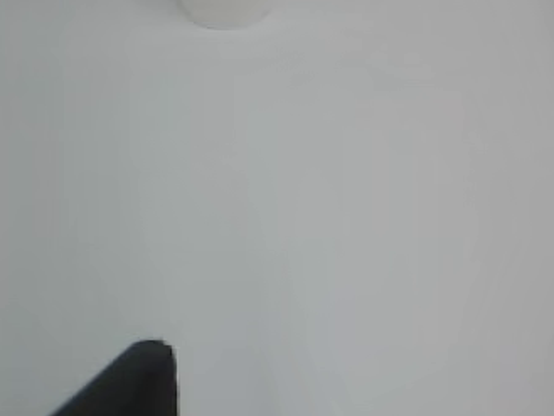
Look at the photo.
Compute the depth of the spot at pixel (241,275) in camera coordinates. Approximately 41.4 cm.
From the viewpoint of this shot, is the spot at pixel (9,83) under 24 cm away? Nope.
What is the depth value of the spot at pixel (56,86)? Approximately 49.4 cm.
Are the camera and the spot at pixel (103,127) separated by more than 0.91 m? Nope.
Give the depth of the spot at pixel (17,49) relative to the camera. Approximately 51.2 cm.
